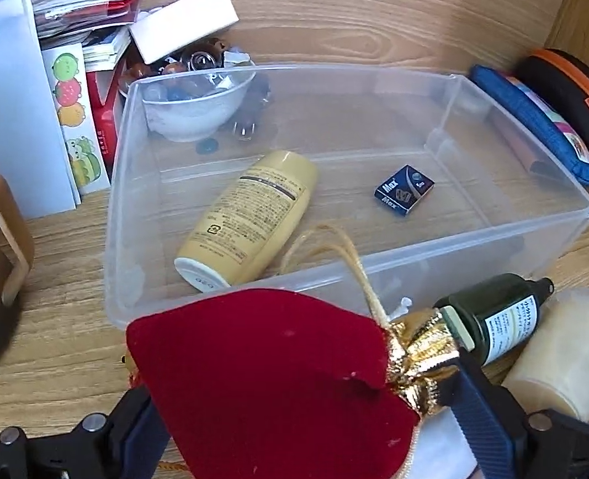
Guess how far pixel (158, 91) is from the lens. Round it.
Approximately 19 cm

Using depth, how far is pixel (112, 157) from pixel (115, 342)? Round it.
Approximately 13 cm

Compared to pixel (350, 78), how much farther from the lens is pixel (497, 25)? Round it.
Approximately 9 cm

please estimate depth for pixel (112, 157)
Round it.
Approximately 21 cm

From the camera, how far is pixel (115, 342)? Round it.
Approximately 15 cm

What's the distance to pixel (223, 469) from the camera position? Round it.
Approximately 7 cm

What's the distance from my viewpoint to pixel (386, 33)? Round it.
Approximately 30 cm

